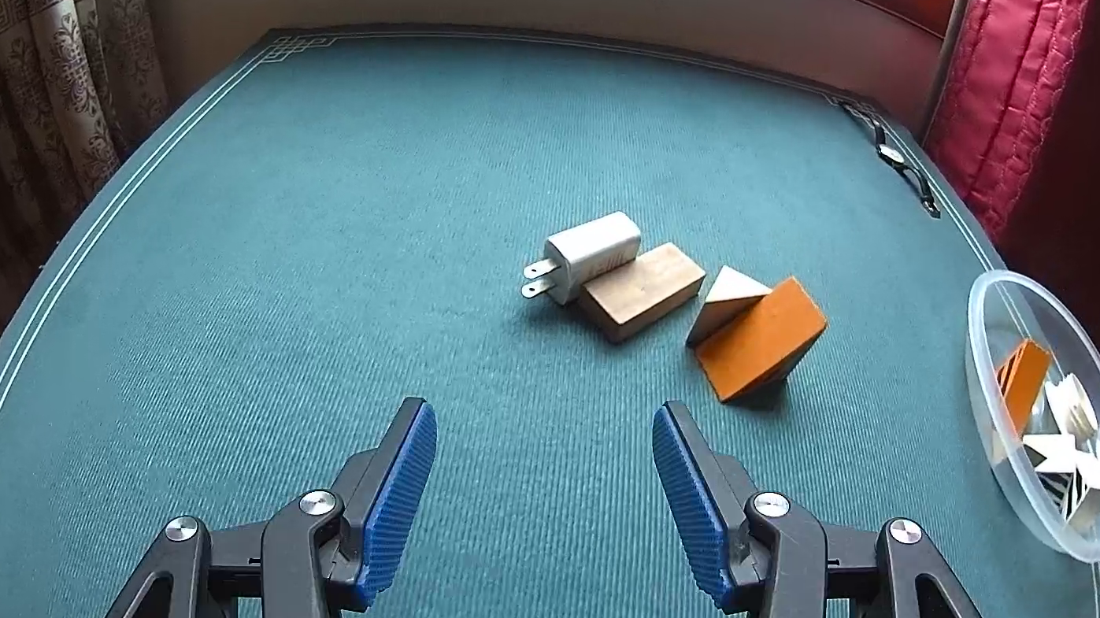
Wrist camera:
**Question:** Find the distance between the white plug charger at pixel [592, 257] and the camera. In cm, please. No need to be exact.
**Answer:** 21 centimeters

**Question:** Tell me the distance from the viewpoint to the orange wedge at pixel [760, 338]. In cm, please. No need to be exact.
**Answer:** 20 centimeters

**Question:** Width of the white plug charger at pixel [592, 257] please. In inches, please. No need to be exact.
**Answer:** 1 inch

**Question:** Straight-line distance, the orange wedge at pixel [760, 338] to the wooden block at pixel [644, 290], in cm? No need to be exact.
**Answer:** 6 centimeters

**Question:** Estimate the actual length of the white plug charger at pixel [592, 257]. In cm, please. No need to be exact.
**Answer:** 6 centimeters

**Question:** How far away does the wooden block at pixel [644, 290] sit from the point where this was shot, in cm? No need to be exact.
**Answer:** 22 centimeters

